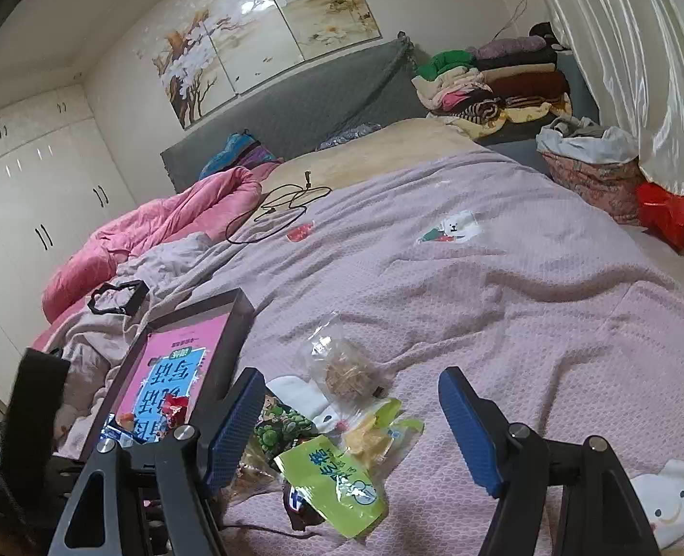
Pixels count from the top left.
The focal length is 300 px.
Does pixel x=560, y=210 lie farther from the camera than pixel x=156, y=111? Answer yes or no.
no
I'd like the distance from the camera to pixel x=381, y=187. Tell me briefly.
Approximately 58.6 cm.
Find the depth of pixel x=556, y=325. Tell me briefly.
Around 19.1 cm.
